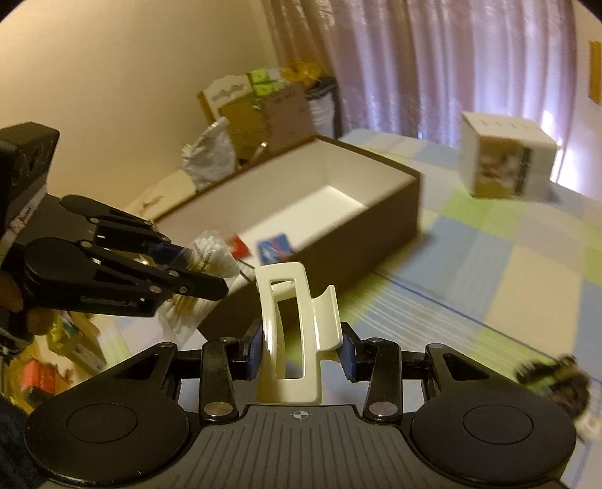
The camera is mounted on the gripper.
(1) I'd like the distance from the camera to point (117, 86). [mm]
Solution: About 1171 millimeters from the camera.
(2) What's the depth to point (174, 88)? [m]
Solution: 1.416 meters from the camera.
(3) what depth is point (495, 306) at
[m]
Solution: About 0.298 meters from the camera.
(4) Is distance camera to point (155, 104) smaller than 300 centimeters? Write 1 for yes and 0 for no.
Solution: 1
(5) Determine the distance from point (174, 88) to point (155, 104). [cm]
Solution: About 15.7 centimeters, straight-line.
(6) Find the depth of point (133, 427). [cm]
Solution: Somewhere near 4.5 centimeters.
